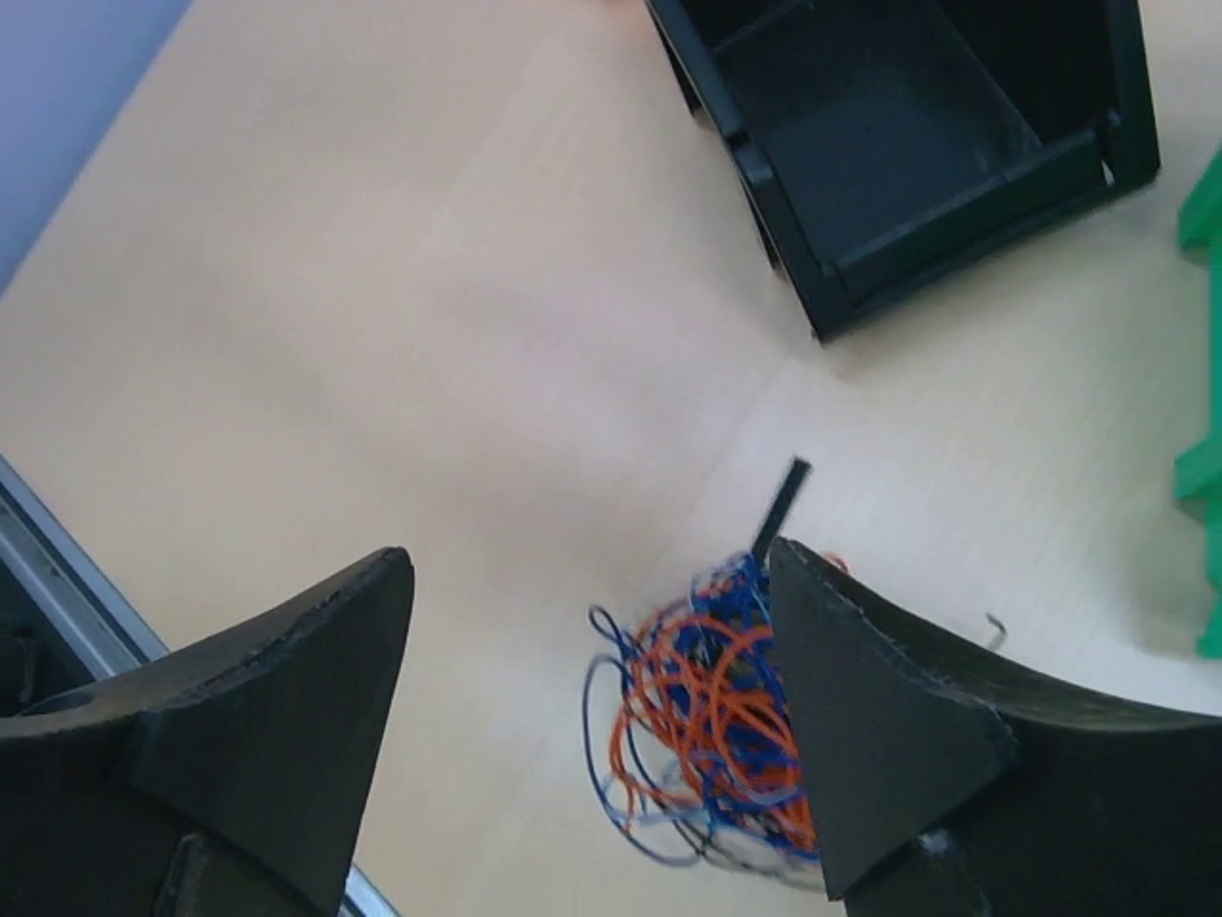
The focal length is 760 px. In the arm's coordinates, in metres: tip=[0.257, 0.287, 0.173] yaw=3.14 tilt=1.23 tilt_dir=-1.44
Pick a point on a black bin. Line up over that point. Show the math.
Black bin: pixel (905, 134)
Spot straight below the gripper: (728, 630)
Offset right in the image ≈ 0.083 m
Offset up in the image ≈ 0.194 m
Image right, in the arm's axes = (cos(yaw), sin(yaw)) = (cos(3.14), sin(3.14)) = (-1.000, 0.002)
Image up, in the arm's axes = (-sin(yaw), cos(yaw)) = (-0.002, -1.000)
Move = offset right × image right + offset up × image up = 0.083 × (-1.000, 0.002) + 0.194 × (-0.002, -1.000) = (-0.083, -0.194) m
New position = tip + move = (0.257, 0.287) + (-0.083, -0.194) = (0.174, 0.093) m
Distance to move = √((-0.083)² + (-0.194)²) = 0.211 m
Lined up before moving (within 0.02 m)? 0.211 ≥ 0.02, so no
